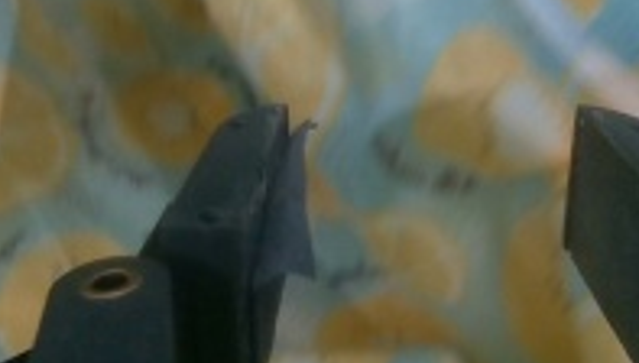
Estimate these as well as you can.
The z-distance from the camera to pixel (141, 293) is 68 millimetres.
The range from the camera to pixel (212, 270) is 73 millimetres.
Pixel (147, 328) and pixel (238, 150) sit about 32 millimetres from each other.
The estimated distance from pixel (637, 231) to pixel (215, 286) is 48 millimetres.
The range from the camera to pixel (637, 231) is 80 millimetres.
